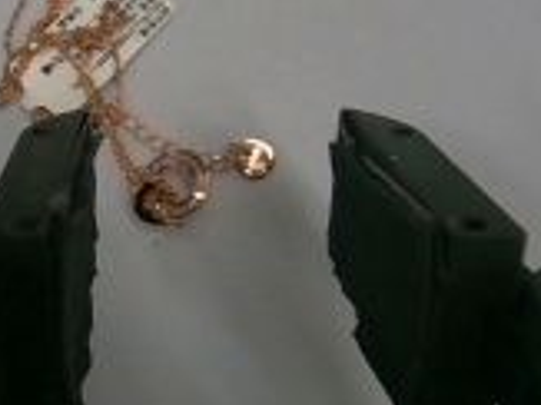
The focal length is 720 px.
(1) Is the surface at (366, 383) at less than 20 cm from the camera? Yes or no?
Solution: yes
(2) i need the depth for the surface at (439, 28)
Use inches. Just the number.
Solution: 5.4
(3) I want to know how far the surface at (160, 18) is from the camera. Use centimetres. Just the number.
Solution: 13.1
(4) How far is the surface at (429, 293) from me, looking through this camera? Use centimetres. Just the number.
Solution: 7.6
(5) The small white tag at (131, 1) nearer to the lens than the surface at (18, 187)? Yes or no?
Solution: no
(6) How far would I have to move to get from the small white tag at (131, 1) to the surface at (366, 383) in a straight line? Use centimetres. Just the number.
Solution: 8.0
